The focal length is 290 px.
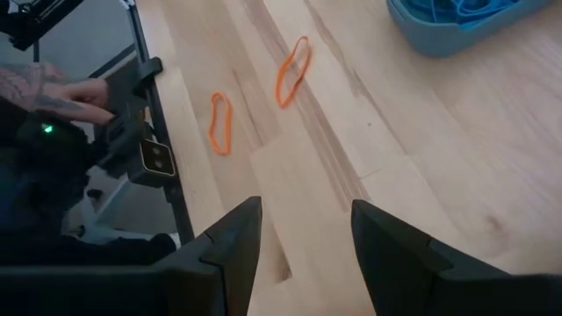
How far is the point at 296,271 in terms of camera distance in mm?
262

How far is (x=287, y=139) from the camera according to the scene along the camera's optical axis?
11.77 inches

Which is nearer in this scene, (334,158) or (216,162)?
(334,158)

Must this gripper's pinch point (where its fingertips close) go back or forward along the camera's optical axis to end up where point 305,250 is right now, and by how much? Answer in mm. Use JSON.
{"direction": "forward", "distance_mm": 154}

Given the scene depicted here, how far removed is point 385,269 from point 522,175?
20.7 cm

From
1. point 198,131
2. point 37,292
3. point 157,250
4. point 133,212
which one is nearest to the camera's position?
point 37,292

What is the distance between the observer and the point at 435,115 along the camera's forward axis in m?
0.250

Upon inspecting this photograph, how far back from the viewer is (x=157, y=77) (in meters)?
0.402

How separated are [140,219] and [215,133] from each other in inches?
50.25

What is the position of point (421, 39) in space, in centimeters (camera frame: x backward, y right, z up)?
(-23.8, 11.7, 10.1)

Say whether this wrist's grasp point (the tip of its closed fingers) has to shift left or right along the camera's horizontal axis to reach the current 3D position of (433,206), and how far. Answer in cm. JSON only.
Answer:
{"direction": "right", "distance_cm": 11.4}

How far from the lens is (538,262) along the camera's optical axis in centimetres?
19.9

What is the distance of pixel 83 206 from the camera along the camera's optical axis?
1.463 m

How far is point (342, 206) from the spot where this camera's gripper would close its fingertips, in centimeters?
16.0

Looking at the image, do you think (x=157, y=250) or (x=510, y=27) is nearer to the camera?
(x=510, y=27)

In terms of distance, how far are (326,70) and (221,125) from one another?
0.134 m

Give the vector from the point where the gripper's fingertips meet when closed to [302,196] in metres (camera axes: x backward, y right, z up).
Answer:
(-0.168, 0.009, -0.017)

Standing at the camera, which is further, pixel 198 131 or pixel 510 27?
pixel 198 131

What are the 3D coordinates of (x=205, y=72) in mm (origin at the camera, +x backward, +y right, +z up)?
(-369, -100, 114)

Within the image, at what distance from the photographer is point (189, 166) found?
339mm

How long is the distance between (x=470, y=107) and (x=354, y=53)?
120 mm

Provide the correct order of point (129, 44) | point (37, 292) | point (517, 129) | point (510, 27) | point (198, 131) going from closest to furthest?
point (37, 292) → point (517, 129) → point (510, 27) → point (198, 131) → point (129, 44)

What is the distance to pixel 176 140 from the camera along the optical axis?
0.358 m

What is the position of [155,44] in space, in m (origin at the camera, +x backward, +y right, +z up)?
(-0.422, -0.188, 0.173)

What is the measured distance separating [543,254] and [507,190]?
0.048 m

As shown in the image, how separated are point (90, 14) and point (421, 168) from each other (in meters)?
0.635

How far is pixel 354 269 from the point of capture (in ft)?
0.798
